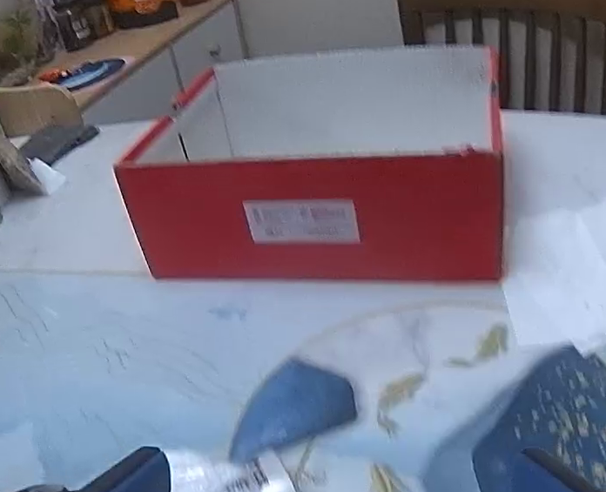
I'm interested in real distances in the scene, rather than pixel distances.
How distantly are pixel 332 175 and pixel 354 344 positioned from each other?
0.373ft

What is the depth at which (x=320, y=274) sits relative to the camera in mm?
486

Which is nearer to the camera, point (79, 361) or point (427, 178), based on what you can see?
point (427, 178)

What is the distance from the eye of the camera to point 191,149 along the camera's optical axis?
0.587 metres

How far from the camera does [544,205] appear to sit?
52.2cm

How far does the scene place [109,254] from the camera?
58.4cm

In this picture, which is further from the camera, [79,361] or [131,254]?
[131,254]

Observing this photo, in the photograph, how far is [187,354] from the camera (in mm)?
451

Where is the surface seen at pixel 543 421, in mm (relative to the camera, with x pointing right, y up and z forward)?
(139, -100, 347)

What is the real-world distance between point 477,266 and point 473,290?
0.018 meters

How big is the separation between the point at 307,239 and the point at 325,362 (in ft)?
0.308

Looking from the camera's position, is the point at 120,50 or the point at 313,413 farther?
the point at 120,50

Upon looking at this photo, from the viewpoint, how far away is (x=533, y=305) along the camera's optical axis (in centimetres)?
42.7

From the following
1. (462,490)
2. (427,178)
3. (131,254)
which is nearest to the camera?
(462,490)

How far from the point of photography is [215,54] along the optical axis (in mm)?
1261

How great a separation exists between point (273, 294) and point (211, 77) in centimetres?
25.6

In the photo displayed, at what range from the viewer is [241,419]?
1.292ft

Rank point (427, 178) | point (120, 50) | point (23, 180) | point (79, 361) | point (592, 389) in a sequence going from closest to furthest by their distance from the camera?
1. point (592, 389)
2. point (427, 178)
3. point (79, 361)
4. point (23, 180)
5. point (120, 50)

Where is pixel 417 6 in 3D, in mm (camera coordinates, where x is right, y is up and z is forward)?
(219, 477, 1212)

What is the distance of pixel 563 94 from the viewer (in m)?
1.211

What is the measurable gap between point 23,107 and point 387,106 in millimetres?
567

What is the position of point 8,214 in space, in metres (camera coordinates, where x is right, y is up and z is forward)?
(-0.344, 0.042, 0.704)

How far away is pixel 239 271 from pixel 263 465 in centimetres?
19.1
